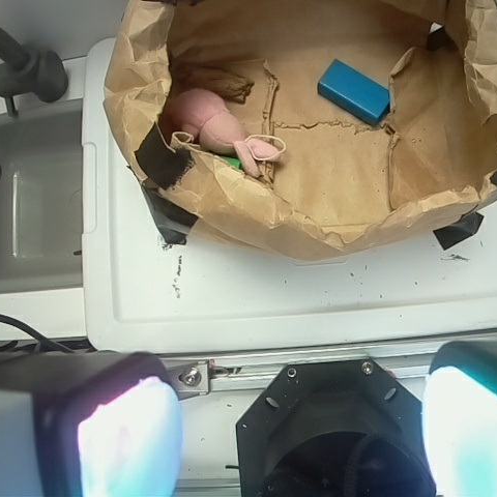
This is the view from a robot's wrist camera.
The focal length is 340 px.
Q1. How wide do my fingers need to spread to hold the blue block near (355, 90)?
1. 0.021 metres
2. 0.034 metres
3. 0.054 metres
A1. 2. 0.034 metres

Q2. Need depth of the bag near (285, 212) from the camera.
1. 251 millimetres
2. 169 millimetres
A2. 2. 169 millimetres

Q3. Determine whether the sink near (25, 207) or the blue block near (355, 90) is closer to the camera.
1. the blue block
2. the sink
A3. 1. the blue block

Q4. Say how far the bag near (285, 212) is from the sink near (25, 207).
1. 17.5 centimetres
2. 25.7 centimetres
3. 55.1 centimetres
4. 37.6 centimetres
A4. 4. 37.6 centimetres

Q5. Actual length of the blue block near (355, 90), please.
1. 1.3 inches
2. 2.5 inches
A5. 2. 2.5 inches

